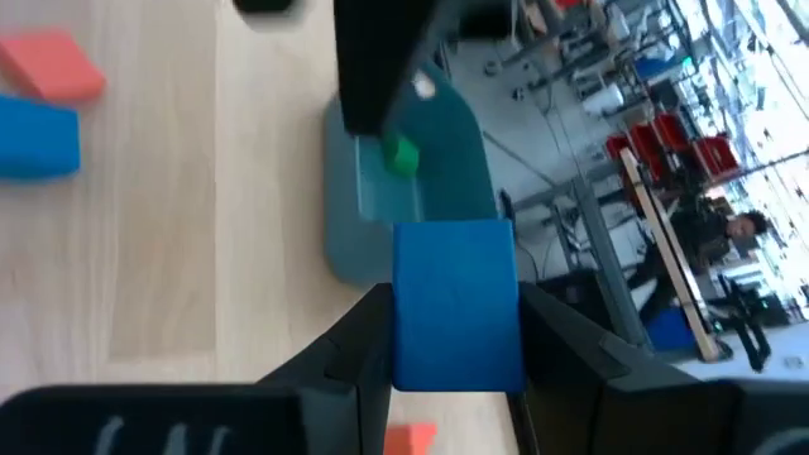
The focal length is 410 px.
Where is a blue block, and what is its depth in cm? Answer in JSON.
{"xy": [456, 320], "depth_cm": 9.4}
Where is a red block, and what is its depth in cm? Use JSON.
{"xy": [46, 65], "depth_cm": 18.9}
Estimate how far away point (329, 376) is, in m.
0.060
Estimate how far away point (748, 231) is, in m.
2.916
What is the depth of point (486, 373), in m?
0.089
